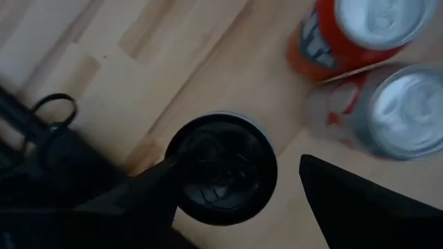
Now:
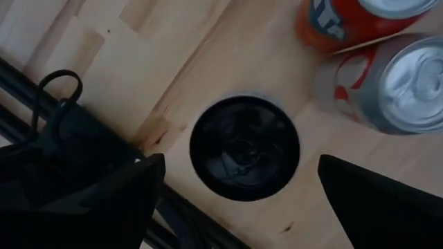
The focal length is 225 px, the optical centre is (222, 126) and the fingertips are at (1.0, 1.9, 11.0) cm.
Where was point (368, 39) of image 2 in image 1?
[356, 67]
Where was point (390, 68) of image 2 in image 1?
[379, 94]
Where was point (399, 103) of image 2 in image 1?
[389, 128]
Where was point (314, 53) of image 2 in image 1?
[306, 81]
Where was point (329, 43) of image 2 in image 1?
[319, 71]
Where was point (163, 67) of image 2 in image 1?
[158, 92]
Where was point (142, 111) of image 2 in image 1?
[134, 136]
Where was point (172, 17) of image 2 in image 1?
[168, 45]
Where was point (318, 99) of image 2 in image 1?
[311, 125]
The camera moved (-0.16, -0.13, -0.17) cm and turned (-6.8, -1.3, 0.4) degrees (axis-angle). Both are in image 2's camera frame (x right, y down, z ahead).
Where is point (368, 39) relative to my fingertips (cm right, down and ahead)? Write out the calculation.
Match in image 1: (356, 67)
Lens distortion: small
With the camera's turn undone = (356, 67) rotated by (6.8, 1.3, -0.4) degrees = (368, 35)
Parallax in y = 35 - 39 = -4 px, too small to triangulate
Depth ~ 15.2 cm
Right of the camera ~ 10.0 cm
Down from the camera ~ -6.0 cm
Offset = (right, down, depth) - fingertips = (10.0, -6.0, 15.2) - (1.0, 1.9, 11.0) = (9.0, -7.9, 4.2) cm
Between the fingers? no
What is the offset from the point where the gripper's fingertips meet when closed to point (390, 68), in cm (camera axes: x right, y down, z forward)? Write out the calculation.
Match in image 1: (379, 94)
Lens distortion: small
With the camera's turn undone = (379, 94) rotated by (6.8, 1.3, -0.4) degrees = (390, 64)
Parallax in y = 64 - 68 = -4 px, too small to triangulate
Depth ~ 13.5 cm
Right of the camera ~ 10.2 cm
Down from the camera ~ -3.6 cm
Offset = (right, down, depth) - fingertips = (10.2, -3.6, 13.5) - (1.0, 1.9, 11.0) = (9.2, -5.5, 2.5) cm
Between the fingers? no
